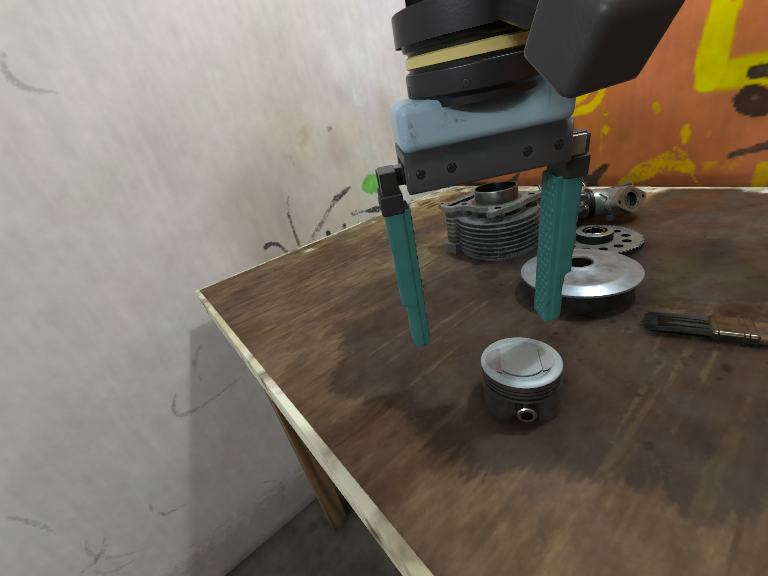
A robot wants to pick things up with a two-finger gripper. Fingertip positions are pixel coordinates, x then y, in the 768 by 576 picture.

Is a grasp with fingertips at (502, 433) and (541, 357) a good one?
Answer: Yes

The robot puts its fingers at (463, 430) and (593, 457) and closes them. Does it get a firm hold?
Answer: No

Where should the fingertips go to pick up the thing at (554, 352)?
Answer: [[469, 386], [578, 393]]

